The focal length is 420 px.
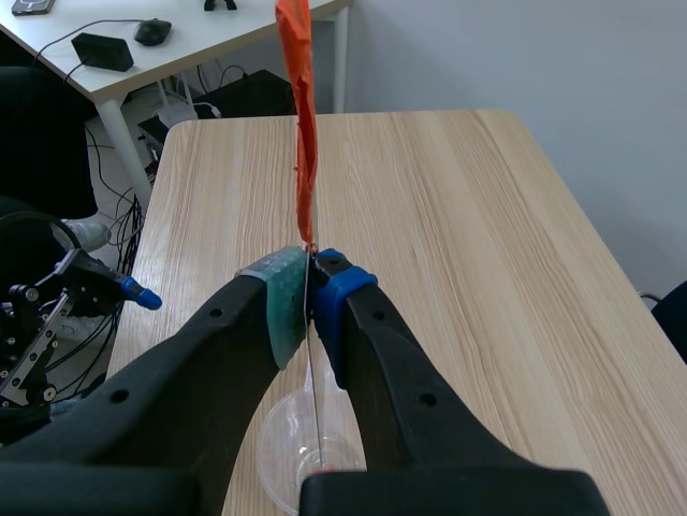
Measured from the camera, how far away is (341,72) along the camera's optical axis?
49.74 inches

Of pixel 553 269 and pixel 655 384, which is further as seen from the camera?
pixel 553 269

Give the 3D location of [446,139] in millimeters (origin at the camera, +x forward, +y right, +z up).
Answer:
(691, 158, 192)

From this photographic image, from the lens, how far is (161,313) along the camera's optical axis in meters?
0.466

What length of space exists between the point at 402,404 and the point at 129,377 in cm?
4.4

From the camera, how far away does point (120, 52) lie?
74.8 cm

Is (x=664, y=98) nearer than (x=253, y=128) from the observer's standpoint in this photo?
No

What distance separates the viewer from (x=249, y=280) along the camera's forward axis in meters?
0.100

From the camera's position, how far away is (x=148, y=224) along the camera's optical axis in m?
0.553

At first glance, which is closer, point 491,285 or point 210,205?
point 491,285

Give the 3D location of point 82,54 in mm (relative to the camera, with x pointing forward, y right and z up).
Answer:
(768, -498, 374)

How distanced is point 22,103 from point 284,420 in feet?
3.121

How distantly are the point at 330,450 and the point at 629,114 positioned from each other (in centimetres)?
84.9

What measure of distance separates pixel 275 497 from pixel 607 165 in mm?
923

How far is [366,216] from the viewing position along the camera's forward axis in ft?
1.873

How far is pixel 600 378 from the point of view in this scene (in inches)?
16.91

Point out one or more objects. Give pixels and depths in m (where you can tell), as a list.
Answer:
- plate [288, 452]: 0.377 m
- orange strip [301, 118]

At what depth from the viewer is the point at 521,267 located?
52.3 centimetres
